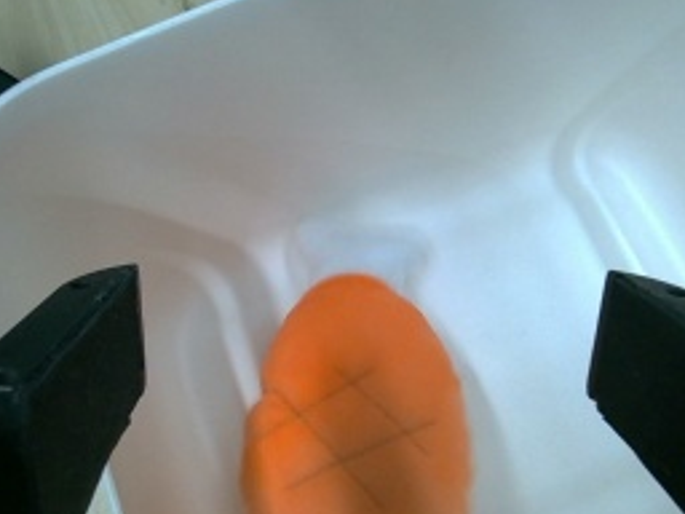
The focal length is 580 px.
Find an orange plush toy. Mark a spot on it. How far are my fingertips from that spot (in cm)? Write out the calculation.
Where the fingertips would meet: pixel (355, 288), depth: about 11.2 cm
Orange plush toy: pixel (359, 453), depth: about 17.3 cm
Ahead = object depth - fingertip depth = 17.3 - 11.2 = 6.1 cm
Right of the fingertips: about 0.6 cm
Down from the fingertips: about 5.3 cm
Total distance = sqrt(ahead^2 + right^2 + down^2) = sqrt(6.1^2 + 0.6^2 + 5.3^2) = 8.1 cm
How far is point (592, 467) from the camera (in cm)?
23.8
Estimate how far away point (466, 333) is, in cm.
25.4
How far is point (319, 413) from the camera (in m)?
0.181
